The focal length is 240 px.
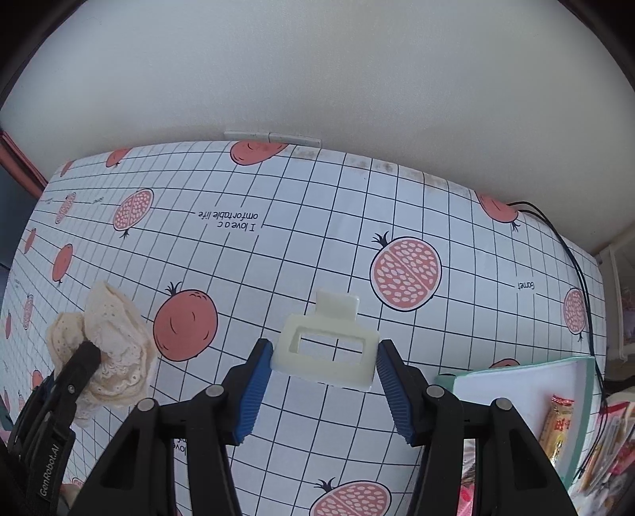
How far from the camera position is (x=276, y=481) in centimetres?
14.3

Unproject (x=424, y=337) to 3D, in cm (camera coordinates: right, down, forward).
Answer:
(8.4, 4.8, 18.0)

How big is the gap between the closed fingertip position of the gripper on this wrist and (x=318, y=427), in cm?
8.2

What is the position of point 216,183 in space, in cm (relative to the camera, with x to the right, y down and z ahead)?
(-11.5, -10.5, 23.7)

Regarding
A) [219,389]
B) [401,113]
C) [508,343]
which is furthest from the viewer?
[401,113]

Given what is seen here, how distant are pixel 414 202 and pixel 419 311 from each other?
109 mm

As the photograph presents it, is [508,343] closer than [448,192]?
Yes

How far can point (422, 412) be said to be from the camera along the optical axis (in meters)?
0.068

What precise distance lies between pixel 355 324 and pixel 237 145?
0.256m

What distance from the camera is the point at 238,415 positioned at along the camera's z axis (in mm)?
67

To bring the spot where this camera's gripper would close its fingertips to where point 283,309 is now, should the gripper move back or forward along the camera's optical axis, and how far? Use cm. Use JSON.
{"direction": "forward", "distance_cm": 6.2}

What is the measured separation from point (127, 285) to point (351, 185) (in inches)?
10.15

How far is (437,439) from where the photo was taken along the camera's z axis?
0.052 meters

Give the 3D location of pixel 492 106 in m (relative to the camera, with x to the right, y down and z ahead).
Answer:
(0.203, -0.202, 0.177)

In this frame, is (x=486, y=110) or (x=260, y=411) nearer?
(x=260, y=411)

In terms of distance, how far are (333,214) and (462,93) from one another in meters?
0.219

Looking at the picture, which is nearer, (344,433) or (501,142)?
(344,433)

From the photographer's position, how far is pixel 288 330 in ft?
0.404

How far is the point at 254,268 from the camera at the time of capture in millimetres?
203

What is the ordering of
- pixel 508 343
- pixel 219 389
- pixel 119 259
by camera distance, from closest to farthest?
pixel 219 389 → pixel 508 343 → pixel 119 259

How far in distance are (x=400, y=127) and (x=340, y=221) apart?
175mm

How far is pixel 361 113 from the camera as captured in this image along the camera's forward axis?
258mm

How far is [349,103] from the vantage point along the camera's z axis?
24.8 centimetres

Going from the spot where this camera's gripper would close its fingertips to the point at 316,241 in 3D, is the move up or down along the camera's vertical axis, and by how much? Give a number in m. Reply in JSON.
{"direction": "up", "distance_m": 0.069}

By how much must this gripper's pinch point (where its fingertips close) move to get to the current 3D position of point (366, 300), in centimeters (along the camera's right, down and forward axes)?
(3.6, -1.9, 6.3)

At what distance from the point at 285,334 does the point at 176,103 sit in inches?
16.23

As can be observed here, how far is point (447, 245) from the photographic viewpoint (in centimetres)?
20.7
